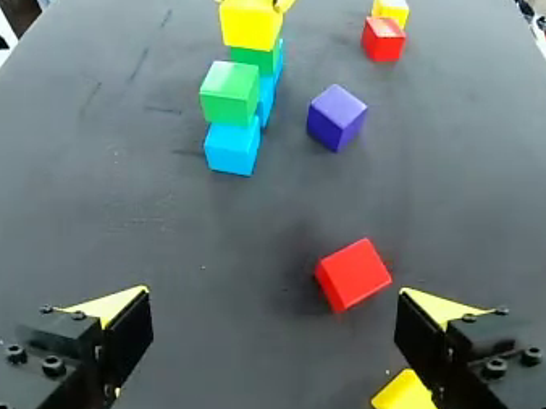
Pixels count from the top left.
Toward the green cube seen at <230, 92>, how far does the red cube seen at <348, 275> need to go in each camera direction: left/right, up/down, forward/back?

Left: 0.066 metres, up: 0.102 metres and forward: 0.025 metres.

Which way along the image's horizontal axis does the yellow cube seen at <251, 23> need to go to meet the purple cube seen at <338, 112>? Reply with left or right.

Right.

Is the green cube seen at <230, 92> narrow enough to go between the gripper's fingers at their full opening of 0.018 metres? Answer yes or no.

No.

